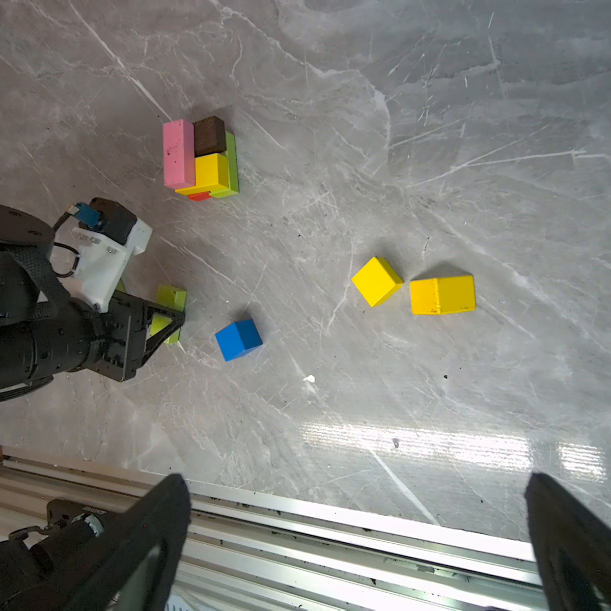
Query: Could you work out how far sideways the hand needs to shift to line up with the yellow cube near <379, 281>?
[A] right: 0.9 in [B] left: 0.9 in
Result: A
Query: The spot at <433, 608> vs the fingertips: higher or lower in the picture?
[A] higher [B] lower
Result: B
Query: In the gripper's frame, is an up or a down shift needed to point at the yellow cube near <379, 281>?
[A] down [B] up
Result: A
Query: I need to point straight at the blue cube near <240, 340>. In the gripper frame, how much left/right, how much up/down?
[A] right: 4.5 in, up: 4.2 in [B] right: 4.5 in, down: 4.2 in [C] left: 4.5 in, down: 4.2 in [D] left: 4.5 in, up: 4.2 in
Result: C
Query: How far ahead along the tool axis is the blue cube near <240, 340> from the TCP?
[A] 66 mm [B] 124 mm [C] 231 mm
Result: C
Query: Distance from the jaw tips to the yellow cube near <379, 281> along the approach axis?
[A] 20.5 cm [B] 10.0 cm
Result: A
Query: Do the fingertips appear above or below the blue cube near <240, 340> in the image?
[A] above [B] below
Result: B
